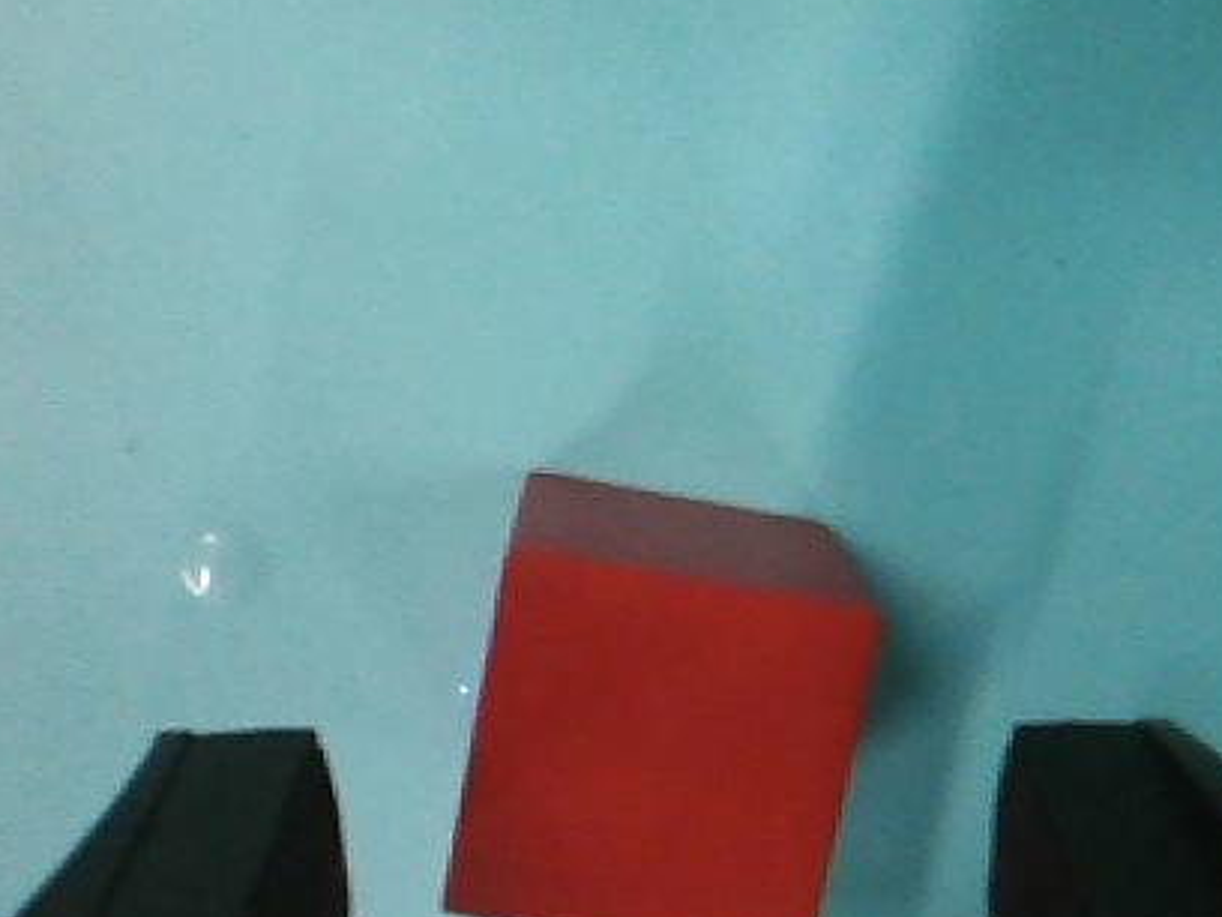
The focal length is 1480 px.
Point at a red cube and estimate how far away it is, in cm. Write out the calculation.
Location: (684, 651)
Opposite edges: (482, 688), (850, 755)
Span in pixels = √((850 - 482)² + (755 - 688)²) = 374 px
True span ≈ 3.2 cm
Distance from the camera = focal length · true span / span in pixels = 1480 · 3.2 / 374 = 12.7 cm
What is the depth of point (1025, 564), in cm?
17.1
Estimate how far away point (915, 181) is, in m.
0.163
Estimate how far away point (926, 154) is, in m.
0.163
